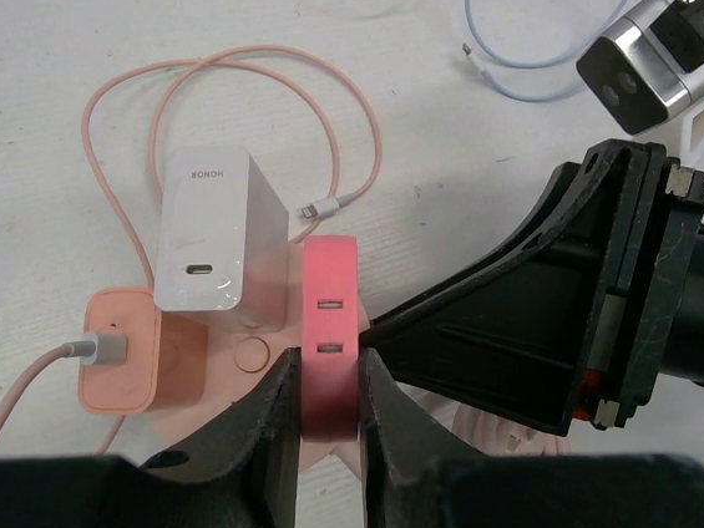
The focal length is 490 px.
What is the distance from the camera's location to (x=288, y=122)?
0.288 metres

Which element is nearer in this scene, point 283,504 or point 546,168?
point 283,504

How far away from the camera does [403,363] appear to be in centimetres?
18.1

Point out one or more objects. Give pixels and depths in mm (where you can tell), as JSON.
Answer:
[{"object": "cable", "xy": [107, 345]}, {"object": "red-pink plug", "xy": [327, 336], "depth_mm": 136}, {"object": "silver charger", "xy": [641, 75], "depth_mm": 171}, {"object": "white charger", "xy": [217, 237], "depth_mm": 148}]

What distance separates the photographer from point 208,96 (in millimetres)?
281

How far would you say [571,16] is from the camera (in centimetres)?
34.5

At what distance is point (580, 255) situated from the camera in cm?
15.7

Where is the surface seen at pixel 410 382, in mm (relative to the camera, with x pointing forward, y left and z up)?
(182, -22, -45)

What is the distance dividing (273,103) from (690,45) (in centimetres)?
20.5

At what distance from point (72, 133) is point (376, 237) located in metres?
0.175

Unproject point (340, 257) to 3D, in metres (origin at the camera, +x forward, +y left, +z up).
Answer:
(0.144, 0.003, 0.002)

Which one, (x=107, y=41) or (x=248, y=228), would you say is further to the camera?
(x=107, y=41)

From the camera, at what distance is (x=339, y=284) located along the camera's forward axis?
0.141 meters

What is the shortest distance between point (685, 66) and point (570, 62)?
0.620ft

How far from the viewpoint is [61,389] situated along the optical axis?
0.783 ft

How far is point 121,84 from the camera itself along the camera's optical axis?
27.3 cm

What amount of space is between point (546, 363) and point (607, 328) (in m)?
0.023

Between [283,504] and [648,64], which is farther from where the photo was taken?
[648,64]
